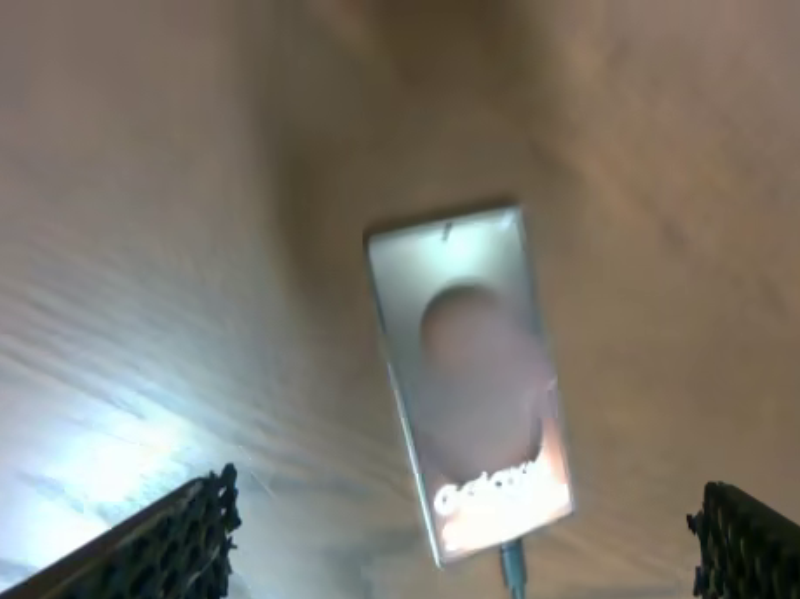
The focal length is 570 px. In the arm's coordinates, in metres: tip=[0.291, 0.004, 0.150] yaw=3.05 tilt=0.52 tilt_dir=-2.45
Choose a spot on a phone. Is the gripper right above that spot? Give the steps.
Phone: pixel (471, 371)
Spot straight below the gripper: (329, 353)
Offset right in the picture ≈ 0.065 m
Offset up in the picture ≈ -0.011 m
Picture right, in the arm's axes = (cos(yaw), sin(yaw)) = (cos(3.05), sin(3.05)) = (-0.996, 0.091)
Picture up, in the arm's axes = (-sin(yaw), cos(yaw)) = (-0.091, -0.996)
Move = offset right · picture right + offset up · picture up = 0.065 · (-0.996, 0.091) + (-0.011) · (-0.091, -0.996) = (-0.064, 0.017) m
Goal = tip + move = (0.291, 0.004) + (-0.064, 0.017) = (0.227, 0.021) m
Length of the move = √((-0.064)² + 0.017²) = 0.066 m
Lined up (within 0.02 m)? 0.066 ≥ 0.02, so no
